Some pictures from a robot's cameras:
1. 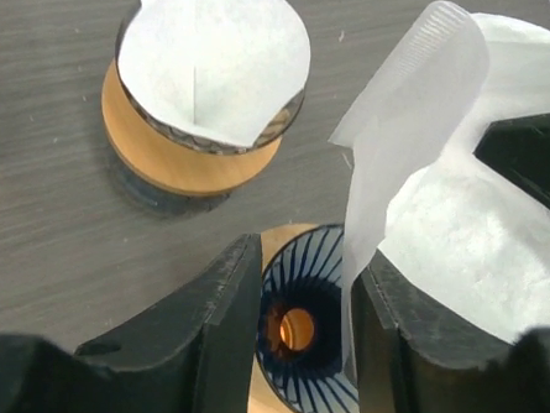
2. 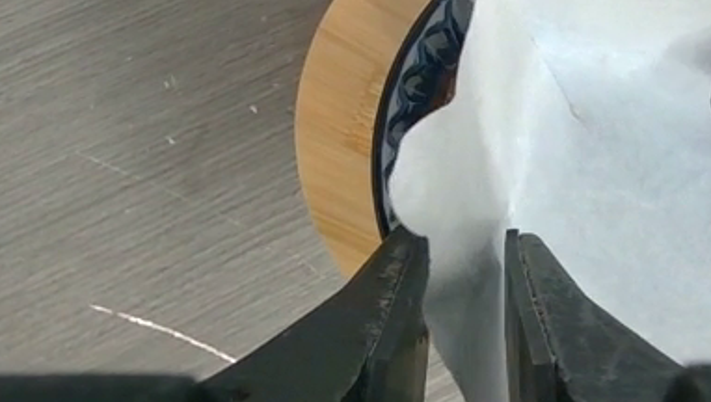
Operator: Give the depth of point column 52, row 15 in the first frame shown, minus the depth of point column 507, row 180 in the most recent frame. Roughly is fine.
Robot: 31 cm
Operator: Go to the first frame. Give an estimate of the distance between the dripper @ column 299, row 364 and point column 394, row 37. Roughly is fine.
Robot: 39 cm
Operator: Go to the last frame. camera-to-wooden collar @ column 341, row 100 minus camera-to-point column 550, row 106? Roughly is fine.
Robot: 5 cm
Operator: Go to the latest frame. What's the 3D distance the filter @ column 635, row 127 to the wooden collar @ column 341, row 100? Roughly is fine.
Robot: 7 cm
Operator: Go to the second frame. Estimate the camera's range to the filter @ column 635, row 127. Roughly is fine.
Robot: 15 cm
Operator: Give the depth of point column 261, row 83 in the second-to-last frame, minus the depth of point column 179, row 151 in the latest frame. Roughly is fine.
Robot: -4 cm
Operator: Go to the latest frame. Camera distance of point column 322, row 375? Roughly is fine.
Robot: 8 cm
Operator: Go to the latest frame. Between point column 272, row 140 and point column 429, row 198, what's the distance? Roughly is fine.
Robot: 21 cm
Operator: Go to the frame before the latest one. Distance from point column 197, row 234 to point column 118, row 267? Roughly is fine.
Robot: 7 cm
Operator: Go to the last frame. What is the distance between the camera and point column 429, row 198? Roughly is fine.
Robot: 14 cm
